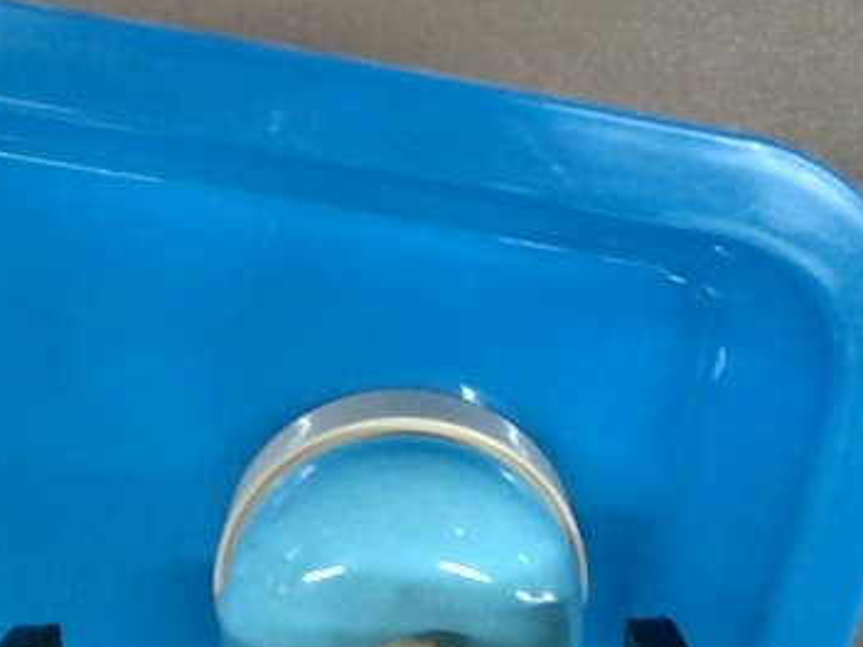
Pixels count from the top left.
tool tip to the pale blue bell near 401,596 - 34 mm
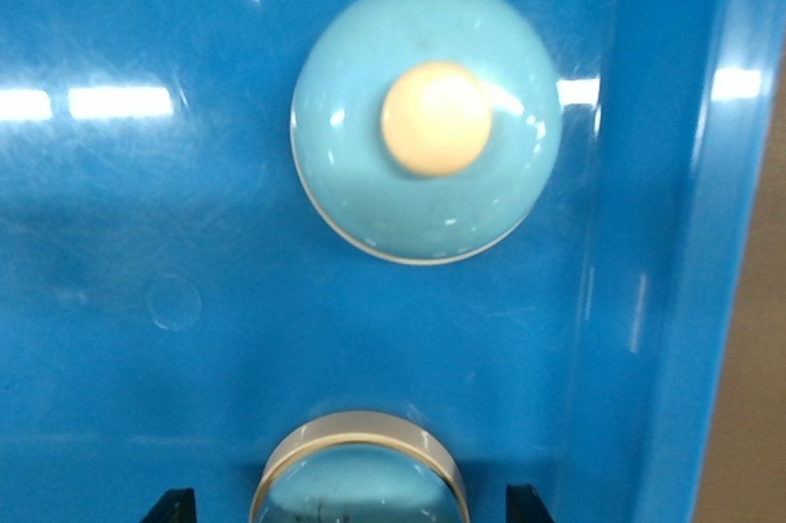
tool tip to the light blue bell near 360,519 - 37 mm
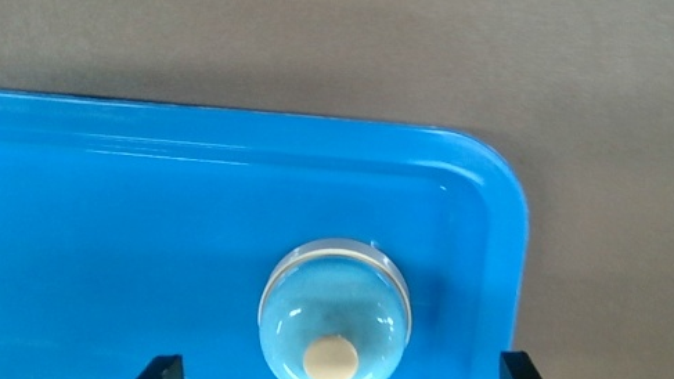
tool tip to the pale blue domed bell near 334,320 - 33 mm
